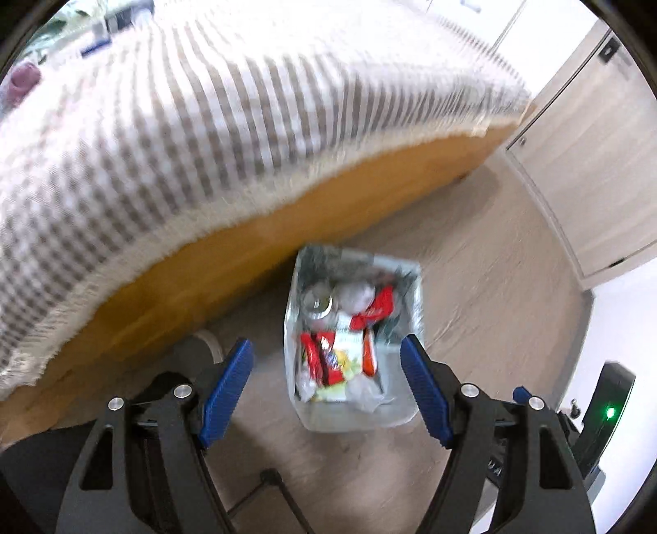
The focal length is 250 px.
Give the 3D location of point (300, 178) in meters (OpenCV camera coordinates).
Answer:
(-0.019, -0.076, 0.186)

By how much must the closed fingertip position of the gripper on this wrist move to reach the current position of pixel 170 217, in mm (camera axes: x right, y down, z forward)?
(-102, -74, 12)

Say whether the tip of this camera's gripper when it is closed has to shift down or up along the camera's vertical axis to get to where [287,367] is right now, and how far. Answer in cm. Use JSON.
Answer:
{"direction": "down", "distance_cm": 8.4}

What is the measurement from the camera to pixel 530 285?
0.711 m

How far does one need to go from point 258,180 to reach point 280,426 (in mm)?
468

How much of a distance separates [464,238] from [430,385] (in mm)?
738

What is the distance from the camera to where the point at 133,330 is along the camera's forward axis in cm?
23.7

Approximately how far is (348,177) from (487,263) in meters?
0.656

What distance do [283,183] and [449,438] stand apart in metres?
0.184

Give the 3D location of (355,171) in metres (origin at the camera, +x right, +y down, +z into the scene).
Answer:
(0.032, -0.108, 0.246)

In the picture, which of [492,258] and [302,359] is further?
[492,258]

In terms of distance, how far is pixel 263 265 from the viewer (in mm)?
345

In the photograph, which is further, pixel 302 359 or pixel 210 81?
pixel 302 359

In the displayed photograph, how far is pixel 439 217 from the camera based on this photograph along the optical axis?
2.278ft

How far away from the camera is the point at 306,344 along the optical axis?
426 millimetres

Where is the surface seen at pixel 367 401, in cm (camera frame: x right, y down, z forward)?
(7.0, 21.0, 38.4)

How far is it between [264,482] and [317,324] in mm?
363

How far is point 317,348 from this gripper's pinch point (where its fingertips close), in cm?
32.1

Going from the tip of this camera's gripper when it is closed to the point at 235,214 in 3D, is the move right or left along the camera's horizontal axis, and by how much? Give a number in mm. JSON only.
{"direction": "left", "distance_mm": 67}

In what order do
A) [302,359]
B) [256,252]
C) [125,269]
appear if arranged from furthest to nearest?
1. [302,359]
2. [256,252]
3. [125,269]

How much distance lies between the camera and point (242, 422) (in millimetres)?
431

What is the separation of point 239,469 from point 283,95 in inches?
23.75

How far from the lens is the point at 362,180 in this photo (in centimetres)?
27.7

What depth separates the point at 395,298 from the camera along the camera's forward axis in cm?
42.6

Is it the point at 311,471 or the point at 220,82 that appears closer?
the point at 220,82

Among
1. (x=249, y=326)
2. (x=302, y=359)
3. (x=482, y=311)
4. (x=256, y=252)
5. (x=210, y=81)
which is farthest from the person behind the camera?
(x=482, y=311)

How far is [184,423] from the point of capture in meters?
0.062
